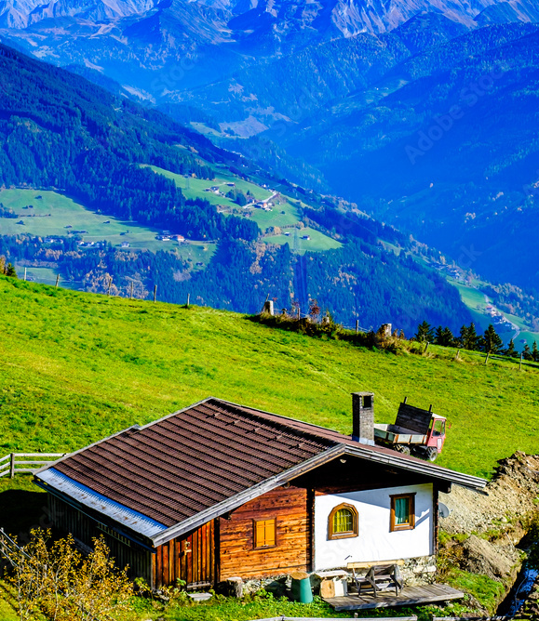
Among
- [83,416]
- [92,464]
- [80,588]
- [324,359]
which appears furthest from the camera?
[324,359]

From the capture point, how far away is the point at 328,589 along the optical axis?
31.0 metres

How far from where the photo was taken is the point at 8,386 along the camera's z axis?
141 ft

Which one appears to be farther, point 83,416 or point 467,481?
point 83,416

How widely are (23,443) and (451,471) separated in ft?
58.9

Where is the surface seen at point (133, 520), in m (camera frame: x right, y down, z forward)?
(-4.30, 6.65, 28.67)

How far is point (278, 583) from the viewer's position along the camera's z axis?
99.4 ft

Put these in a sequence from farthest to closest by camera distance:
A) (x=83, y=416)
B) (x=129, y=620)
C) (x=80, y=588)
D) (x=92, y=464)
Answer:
(x=83, y=416) → (x=92, y=464) → (x=129, y=620) → (x=80, y=588)

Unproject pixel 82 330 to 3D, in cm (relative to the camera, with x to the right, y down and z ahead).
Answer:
(-1208, 130, 5836)

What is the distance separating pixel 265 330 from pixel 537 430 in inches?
881

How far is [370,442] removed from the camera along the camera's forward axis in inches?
1415

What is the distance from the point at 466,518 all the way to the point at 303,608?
13.4m

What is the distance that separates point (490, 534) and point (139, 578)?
18.3m

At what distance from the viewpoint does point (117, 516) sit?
29.1 metres

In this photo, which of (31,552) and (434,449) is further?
(434,449)

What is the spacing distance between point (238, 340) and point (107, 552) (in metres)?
36.3

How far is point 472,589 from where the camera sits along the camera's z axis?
3304 centimetres

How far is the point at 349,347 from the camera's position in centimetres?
6900

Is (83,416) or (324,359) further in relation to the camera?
(324,359)

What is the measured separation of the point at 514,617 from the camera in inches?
1216

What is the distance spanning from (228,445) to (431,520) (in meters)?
8.15

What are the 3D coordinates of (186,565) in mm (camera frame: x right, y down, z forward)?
(-2645, 8180, 28969)

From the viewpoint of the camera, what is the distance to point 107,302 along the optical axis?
67.9 metres
